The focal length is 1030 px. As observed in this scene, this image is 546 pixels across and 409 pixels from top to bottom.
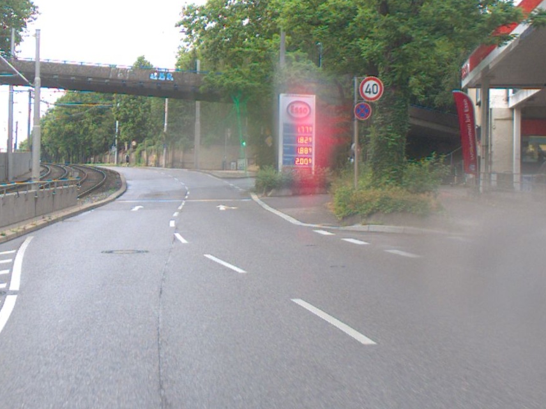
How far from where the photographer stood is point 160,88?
59.1m

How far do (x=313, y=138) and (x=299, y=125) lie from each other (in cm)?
93

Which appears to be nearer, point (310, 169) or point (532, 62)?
point (532, 62)

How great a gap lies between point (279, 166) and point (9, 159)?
23.9m

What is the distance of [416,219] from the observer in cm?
2360

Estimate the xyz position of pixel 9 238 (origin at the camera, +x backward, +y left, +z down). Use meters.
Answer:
(-20.92, 5.43, 0.67)

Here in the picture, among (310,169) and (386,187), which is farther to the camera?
(310,169)

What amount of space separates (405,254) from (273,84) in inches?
1379

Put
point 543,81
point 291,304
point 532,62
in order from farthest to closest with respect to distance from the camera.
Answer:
point 543,81 > point 532,62 > point 291,304

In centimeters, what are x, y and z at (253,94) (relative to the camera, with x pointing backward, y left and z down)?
(-5291, 101, -538)

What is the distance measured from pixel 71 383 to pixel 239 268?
321 inches

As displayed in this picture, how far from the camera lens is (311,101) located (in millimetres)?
51342

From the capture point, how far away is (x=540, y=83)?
44064mm

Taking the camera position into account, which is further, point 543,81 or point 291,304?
point 543,81

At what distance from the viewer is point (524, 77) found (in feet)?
143

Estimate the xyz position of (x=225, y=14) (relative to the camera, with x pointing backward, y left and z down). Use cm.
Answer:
(-6173, 284, -1093)

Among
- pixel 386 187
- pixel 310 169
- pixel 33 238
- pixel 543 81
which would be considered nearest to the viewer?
pixel 33 238

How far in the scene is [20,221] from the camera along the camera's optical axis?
2531 centimetres

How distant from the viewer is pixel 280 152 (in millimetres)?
52286

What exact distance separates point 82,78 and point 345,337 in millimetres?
51619

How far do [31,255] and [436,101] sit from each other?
163ft

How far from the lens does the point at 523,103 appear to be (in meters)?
53.4

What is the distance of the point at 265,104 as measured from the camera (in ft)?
173
